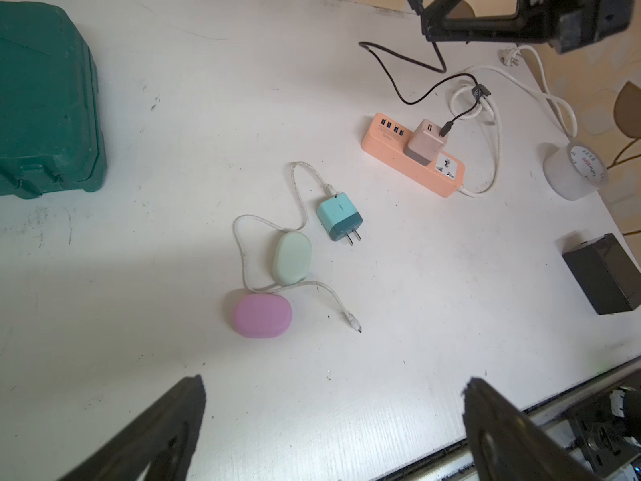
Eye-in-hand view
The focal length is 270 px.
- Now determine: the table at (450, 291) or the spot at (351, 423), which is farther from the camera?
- The table at (450, 291)
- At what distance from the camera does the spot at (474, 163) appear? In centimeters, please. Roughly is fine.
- 45 centimeters
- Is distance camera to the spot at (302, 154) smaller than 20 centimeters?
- No
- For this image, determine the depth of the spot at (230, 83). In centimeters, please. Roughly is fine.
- 38 centimeters
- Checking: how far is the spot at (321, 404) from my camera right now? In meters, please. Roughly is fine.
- 0.27 meters
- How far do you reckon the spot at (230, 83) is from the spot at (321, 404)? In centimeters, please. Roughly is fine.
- 40 centimeters
